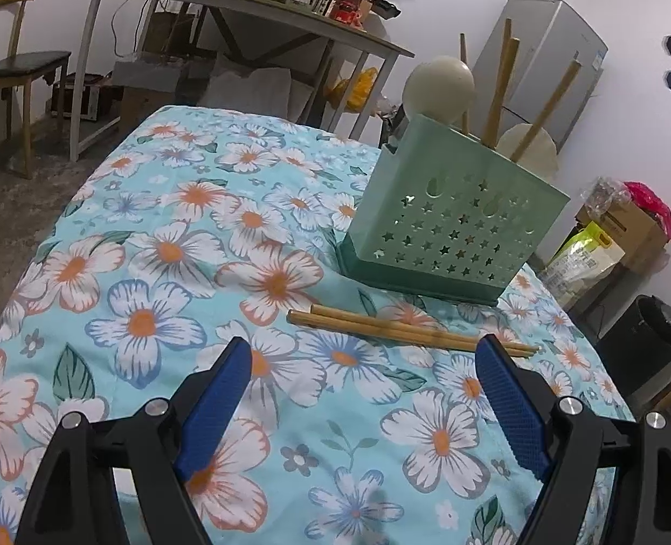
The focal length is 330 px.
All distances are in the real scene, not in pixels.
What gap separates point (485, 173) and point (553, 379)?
204mm

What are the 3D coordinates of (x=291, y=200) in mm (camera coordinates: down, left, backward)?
(-66, 41, -301)

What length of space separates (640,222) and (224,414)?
1795mm

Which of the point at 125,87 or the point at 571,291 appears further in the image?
the point at 571,291

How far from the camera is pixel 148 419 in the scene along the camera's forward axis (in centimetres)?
6.7

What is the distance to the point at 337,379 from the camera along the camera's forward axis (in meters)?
0.183

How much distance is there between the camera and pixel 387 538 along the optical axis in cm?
11.8

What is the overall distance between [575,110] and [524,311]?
2.253 m

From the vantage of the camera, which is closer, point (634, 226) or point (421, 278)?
point (421, 278)

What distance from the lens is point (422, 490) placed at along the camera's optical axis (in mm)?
143

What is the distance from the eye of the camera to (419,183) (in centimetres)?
22.3

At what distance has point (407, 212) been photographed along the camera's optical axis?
0.238m

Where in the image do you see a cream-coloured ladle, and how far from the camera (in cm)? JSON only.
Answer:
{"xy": [438, 84], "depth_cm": 18.8}

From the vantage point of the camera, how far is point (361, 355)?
0.206 metres

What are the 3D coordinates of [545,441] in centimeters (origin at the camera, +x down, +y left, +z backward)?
(4.2, -4.9, -6.0)

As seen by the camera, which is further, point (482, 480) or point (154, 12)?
point (154, 12)

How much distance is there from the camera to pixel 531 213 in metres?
0.256

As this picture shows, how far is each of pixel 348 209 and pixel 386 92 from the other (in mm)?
2145
